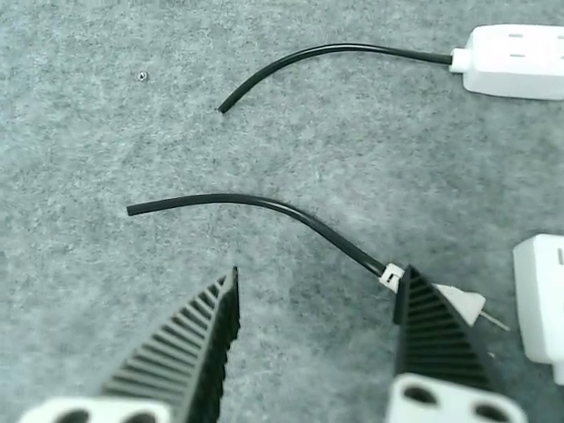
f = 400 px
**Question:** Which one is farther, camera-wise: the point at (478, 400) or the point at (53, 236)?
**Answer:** the point at (53, 236)

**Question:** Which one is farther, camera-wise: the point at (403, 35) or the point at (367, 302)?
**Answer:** the point at (403, 35)

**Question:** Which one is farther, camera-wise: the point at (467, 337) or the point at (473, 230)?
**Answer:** the point at (473, 230)

